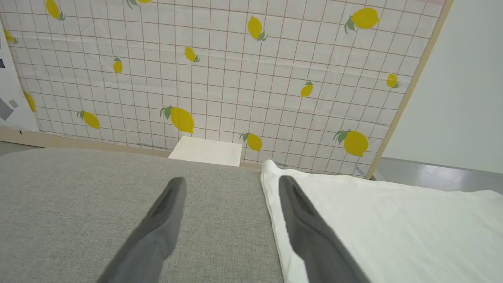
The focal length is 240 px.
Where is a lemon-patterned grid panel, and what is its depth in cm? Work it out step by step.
Location: (224, 73)
Edges: (24, 89), (409, 89)
Apparent span = 409 - 24 = 385 px
Actual span ≈ 128.6 cm
Depth = focal length × actual span / apparent span = 240 × 128.6 / 385 = 80.2 cm
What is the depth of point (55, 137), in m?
0.964
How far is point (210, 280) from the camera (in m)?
0.188
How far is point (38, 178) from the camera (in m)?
0.296
